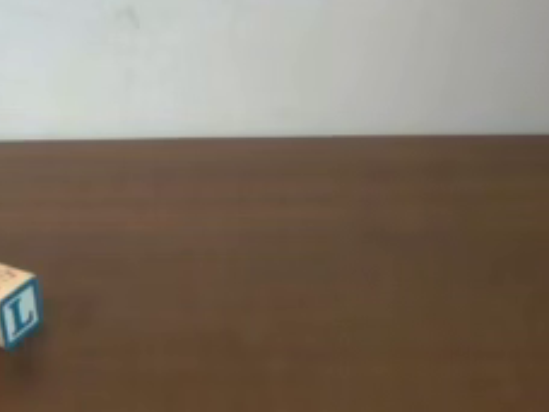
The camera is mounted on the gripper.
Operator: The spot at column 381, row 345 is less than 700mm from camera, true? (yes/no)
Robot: yes
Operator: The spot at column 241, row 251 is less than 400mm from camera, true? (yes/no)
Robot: no
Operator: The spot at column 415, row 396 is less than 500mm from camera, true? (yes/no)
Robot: yes
